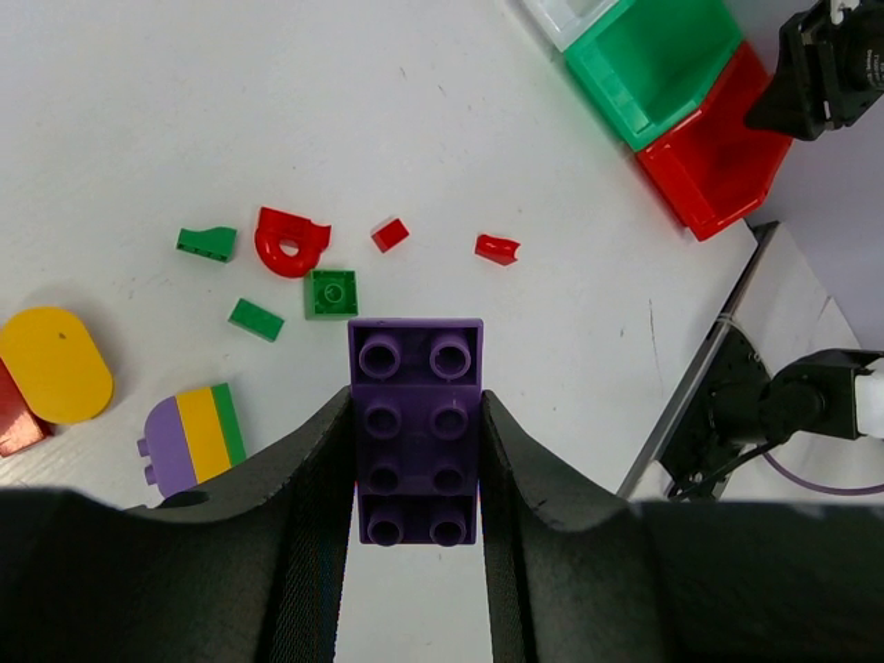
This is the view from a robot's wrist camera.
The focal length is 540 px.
Cutting a strip off one side of this photo to lose the purple lego brick seen at (170, 470) but keep the block seen at (329, 289), which side should I cut, right or left? -> Left
To stack the purple lego brick seen at (170, 470) on top of the block seen at (329, 289), which way across the picture must the purple lego brick seen at (170, 470) be moved, left or right? -> Right
